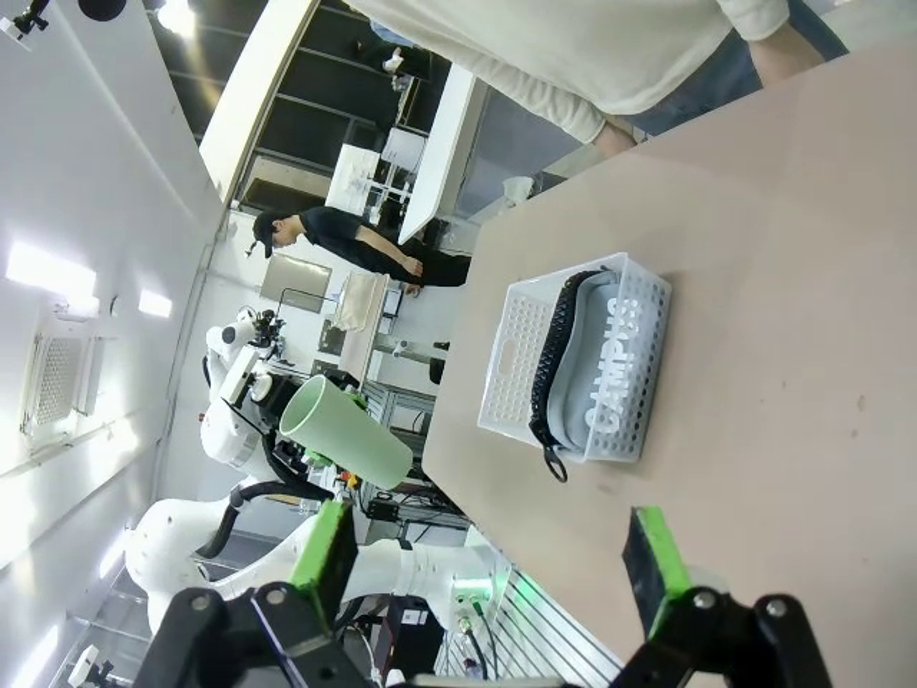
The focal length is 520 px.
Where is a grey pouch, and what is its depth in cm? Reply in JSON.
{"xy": [570, 351], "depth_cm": 52.4}
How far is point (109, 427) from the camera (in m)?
3.194
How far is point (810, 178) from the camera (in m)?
0.359
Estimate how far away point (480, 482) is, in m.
0.859
